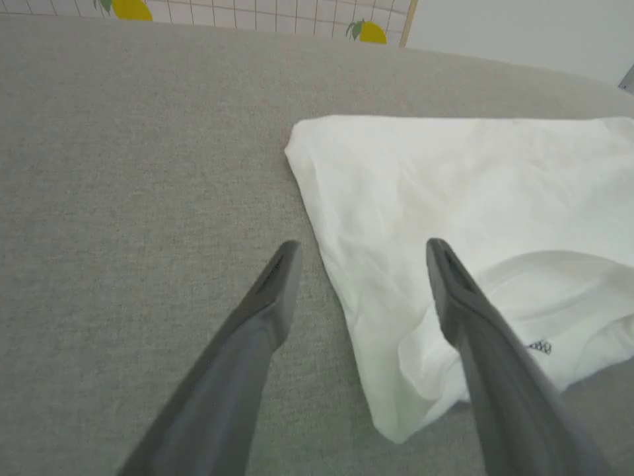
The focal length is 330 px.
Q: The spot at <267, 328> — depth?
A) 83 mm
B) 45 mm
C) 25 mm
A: A) 83 mm
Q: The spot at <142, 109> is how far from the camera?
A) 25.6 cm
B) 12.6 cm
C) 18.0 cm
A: A) 25.6 cm
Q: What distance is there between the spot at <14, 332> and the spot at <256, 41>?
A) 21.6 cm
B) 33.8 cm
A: B) 33.8 cm
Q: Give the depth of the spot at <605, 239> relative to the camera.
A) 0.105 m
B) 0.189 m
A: B) 0.189 m
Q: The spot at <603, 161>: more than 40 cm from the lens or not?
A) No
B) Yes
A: A) No
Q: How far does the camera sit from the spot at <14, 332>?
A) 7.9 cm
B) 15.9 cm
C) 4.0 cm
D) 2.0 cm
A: B) 15.9 cm
